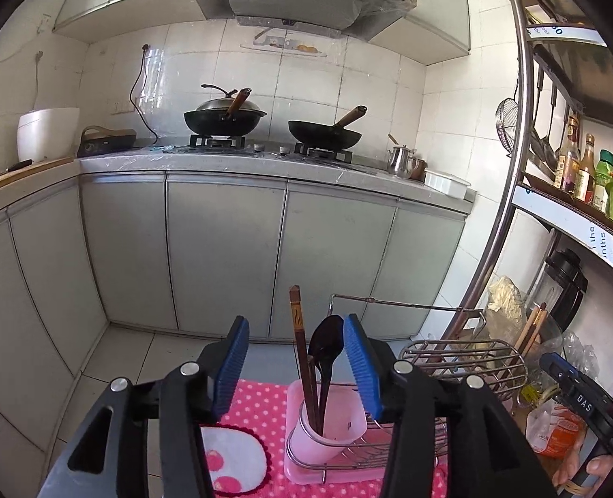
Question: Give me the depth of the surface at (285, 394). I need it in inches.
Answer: 14.1 inches.

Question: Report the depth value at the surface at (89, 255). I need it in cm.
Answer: 72.0 centimetres.

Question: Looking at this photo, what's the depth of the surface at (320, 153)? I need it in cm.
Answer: 101.5 centimetres.

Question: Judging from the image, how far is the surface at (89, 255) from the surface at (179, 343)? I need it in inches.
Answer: 21.6 inches.

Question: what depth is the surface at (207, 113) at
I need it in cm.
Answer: 77.2 centimetres.

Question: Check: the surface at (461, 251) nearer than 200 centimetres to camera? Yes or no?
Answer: Yes.

